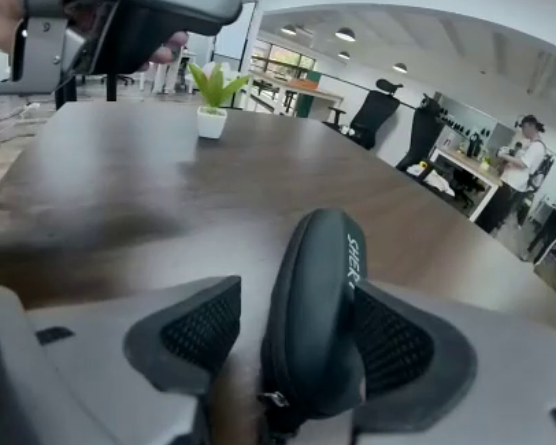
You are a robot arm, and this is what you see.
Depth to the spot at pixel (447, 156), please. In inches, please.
63.6 in, roughly.

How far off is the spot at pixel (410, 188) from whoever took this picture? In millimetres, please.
Its depth is about 443 mm.

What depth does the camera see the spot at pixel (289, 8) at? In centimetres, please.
Close to 275.6 cm.

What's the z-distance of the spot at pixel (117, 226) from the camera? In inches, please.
Close to 6.8 in.

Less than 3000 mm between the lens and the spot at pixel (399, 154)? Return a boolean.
true

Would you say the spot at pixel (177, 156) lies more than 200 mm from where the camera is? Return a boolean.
true

